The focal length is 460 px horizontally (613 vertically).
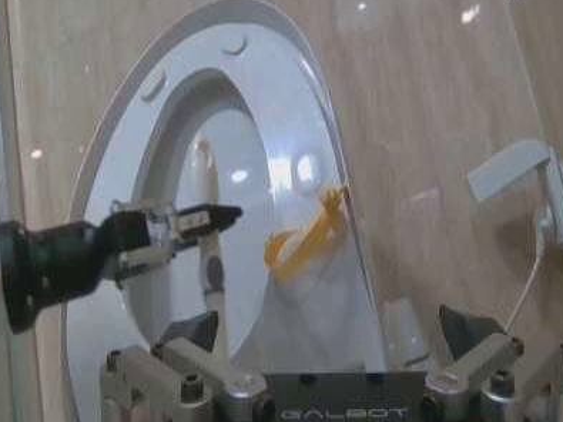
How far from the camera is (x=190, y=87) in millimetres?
615

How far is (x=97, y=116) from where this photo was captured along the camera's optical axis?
3.271ft

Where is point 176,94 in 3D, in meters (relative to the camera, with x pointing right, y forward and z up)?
(-0.137, 0.619, 0.116)

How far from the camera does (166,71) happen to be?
638mm

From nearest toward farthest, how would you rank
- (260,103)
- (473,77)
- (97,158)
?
(260,103), (97,158), (473,77)

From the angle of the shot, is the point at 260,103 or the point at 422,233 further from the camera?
the point at 422,233

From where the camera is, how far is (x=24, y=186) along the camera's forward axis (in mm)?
1034

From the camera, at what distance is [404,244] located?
2.519 feet

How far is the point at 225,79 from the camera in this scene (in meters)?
0.590

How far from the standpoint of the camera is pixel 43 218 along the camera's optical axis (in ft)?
3.317

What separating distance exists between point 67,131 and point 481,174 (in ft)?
2.720

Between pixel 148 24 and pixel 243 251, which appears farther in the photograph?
pixel 148 24

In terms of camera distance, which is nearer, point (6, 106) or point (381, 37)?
point (381, 37)

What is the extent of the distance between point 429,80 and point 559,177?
0.268 m

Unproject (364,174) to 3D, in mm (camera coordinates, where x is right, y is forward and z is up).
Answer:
(147, 807, 48)

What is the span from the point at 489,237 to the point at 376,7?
0.362m

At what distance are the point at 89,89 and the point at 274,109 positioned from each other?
0.629 meters

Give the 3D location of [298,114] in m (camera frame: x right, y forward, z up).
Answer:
(0.020, 0.510, 0.080)

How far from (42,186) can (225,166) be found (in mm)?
606

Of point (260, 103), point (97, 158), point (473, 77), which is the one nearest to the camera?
point (260, 103)

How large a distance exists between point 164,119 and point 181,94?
3.3cm

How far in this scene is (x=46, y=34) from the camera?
1057 millimetres

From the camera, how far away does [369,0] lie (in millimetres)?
828
